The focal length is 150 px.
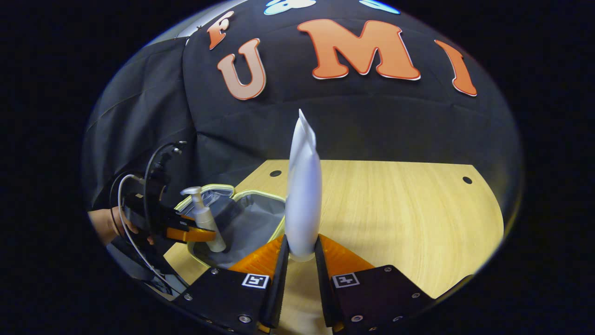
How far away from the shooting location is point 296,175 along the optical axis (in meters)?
0.102

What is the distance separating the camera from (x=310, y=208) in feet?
0.341

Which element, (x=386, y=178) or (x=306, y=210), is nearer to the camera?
(x=306, y=210)

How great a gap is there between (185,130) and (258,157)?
44.8 cm

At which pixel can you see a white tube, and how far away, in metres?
(303, 195), 0.102 metres

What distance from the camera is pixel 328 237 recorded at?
1.021 feet

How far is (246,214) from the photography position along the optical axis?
1.370 ft

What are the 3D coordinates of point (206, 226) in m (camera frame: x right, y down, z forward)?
(-0.188, 0.126, 0.238)

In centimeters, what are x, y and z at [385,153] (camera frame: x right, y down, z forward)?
(34.5, -8.4, 51.4)

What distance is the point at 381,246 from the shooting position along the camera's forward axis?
0.822 feet

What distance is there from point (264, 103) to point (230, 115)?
203 mm

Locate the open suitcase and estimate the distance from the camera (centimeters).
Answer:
[251, 223], 38.8 centimeters

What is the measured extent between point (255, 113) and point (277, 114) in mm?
104

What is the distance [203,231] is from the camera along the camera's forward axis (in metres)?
0.224

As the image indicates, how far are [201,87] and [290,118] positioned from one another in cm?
51.9

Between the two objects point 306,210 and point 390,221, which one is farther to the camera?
point 390,221

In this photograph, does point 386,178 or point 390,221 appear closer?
point 390,221

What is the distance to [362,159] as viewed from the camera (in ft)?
1.890

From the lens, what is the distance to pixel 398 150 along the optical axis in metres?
0.482
